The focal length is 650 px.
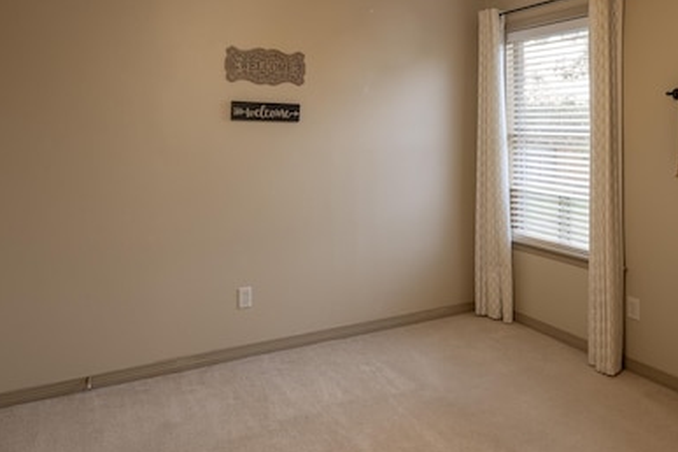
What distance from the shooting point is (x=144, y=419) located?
10.8ft

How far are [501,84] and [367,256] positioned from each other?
157 cm

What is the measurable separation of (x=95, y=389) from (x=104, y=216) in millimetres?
992

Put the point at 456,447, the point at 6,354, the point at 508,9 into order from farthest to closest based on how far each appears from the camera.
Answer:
the point at 508,9, the point at 6,354, the point at 456,447

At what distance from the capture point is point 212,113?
13.0 feet

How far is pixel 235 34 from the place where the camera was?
13.1 ft

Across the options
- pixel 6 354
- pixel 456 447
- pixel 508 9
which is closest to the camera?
pixel 456 447

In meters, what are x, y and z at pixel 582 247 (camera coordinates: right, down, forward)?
(1.62, 0.15, 4.25)

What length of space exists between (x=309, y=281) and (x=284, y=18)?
1688 mm

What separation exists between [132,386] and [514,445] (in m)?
2.18

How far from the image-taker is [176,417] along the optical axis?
3314mm

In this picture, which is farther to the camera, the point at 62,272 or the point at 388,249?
the point at 388,249

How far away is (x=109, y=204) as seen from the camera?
3693 mm

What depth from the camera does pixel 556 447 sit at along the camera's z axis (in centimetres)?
290

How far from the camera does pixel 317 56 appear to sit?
4284 millimetres

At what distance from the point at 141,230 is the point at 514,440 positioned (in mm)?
2354

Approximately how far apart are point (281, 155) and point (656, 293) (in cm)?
242

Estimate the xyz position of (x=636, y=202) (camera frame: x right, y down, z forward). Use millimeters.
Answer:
(1752, -136, 3764)

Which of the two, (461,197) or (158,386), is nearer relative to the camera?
(158,386)

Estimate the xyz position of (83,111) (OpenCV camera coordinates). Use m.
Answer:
(-1.38, -0.61, 3.60)

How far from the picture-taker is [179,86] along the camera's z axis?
385 centimetres

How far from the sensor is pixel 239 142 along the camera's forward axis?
4.06 m

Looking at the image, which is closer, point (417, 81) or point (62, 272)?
point (62, 272)
